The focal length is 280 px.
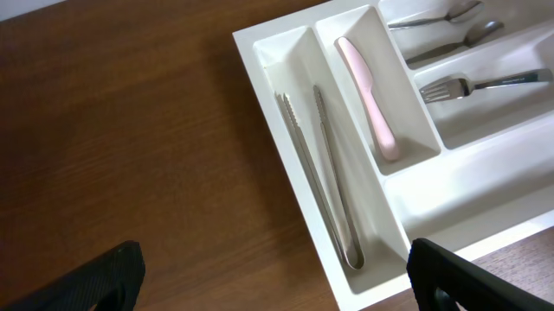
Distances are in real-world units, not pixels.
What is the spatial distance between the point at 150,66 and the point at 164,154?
12.1 centimetres

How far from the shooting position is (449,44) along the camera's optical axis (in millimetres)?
387

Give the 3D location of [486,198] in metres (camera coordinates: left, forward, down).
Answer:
(-0.268, 0.356, 0.054)

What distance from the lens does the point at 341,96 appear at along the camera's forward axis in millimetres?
323

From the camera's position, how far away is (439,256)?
7.9 centimetres

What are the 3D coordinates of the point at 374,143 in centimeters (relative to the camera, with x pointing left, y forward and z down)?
(-12.4, 36.0, -1.6)

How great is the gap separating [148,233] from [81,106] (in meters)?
0.186

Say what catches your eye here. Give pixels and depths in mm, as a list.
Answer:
- pink knife [368, 95]: 367 mm

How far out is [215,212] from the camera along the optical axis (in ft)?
1.132

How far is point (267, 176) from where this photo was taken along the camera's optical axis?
0.353 m

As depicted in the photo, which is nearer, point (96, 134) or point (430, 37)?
point (96, 134)

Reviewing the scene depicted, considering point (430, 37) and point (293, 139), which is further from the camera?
point (430, 37)

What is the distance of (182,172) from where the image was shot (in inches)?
13.82

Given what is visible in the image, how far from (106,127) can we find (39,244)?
0.160 m

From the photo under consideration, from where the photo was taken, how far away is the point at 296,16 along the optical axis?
0.331 m

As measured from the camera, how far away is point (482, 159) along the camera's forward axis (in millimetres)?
364
